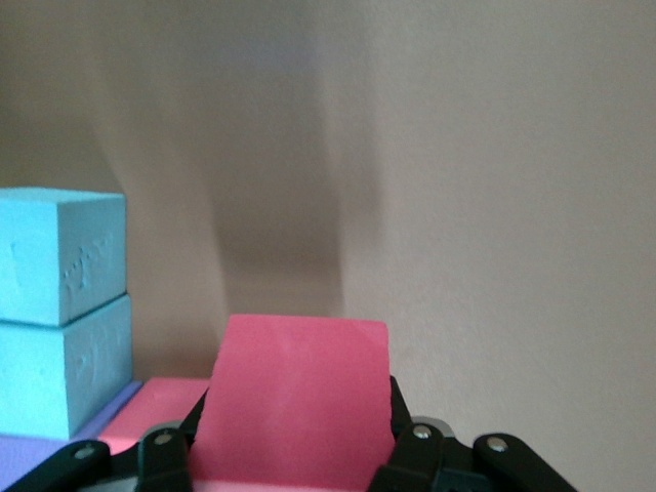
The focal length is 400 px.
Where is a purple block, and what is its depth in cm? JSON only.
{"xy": [22, 453], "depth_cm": 20.3}
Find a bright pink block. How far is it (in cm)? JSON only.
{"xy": [297, 414], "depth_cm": 11.4}
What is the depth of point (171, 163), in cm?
23.7
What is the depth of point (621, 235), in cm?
23.2
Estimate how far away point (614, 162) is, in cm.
22.5
